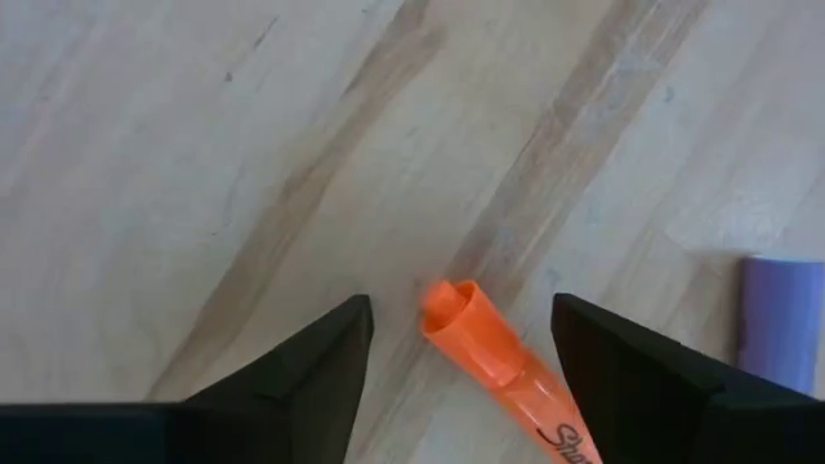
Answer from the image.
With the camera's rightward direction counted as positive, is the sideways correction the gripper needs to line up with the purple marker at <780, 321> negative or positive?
Positive
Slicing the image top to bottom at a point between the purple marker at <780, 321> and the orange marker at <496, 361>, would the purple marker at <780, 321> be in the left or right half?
Right
